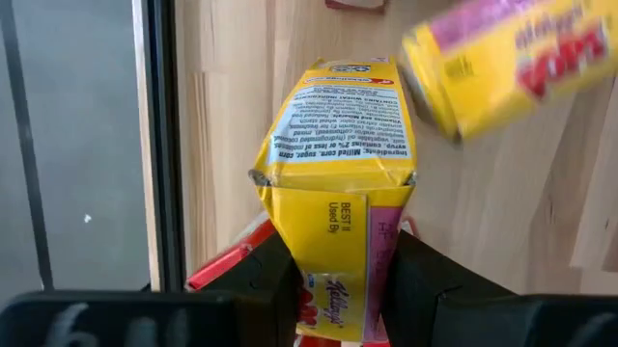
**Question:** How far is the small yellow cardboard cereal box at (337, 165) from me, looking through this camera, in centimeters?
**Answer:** 6.8

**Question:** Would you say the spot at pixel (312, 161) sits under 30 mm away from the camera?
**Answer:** No.

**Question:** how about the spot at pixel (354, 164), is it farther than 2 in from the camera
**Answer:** Yes.

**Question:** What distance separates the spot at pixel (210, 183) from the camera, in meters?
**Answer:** 0.308

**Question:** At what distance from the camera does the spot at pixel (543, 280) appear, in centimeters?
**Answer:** 26.8

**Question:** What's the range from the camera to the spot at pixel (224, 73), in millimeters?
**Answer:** 282

